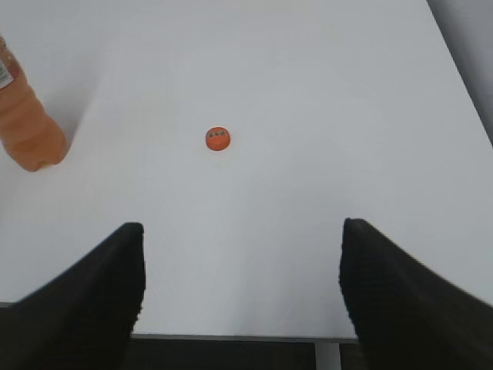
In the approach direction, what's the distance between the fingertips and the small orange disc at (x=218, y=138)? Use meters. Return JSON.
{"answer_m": 0.328}
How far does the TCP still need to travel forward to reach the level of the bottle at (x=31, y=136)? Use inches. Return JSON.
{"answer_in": 11.9}
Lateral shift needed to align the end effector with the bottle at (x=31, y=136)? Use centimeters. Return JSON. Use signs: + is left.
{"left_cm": 22.8}
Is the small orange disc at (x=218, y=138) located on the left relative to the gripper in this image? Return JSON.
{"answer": true}
